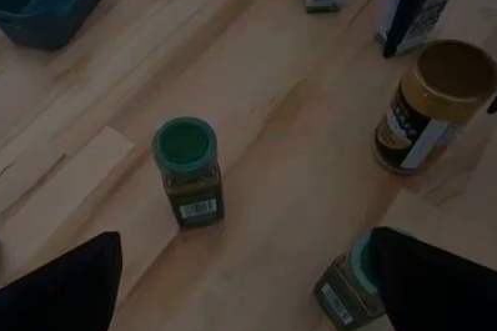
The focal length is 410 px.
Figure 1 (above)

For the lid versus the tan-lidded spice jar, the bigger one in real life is the tan-lidded spice jar.
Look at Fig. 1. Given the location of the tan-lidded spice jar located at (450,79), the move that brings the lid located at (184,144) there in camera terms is 7.4 inches right, 1.8 inches up and 0.1 inches forward.
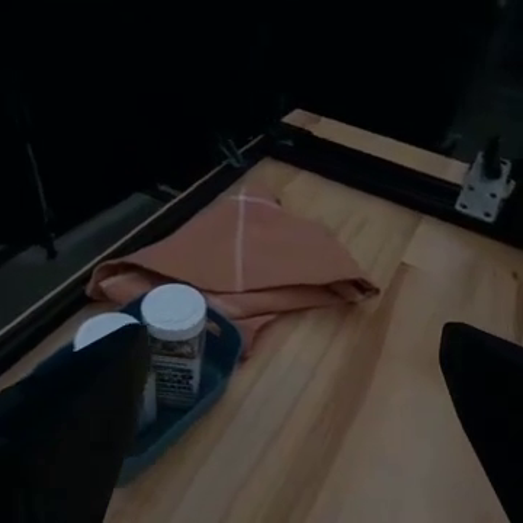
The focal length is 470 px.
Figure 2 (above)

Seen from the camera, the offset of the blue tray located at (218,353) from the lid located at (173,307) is 1.0 inches right, 1.8 inches down and 2.8 inches forward.
